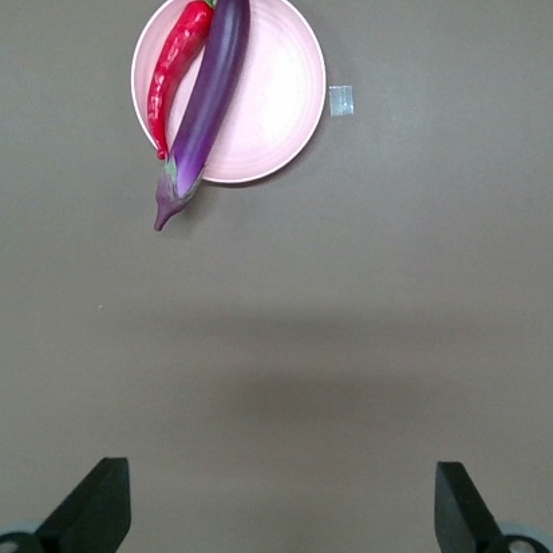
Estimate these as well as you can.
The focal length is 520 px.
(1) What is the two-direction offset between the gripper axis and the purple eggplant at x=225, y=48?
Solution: left by 7.9 cm, up by 25.0 cm
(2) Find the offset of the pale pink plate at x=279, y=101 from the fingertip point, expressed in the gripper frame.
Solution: left by 3.0 cm, up by 21.0 cm, forward by 39.6 cm
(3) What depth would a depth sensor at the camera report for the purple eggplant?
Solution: 49.8 cm
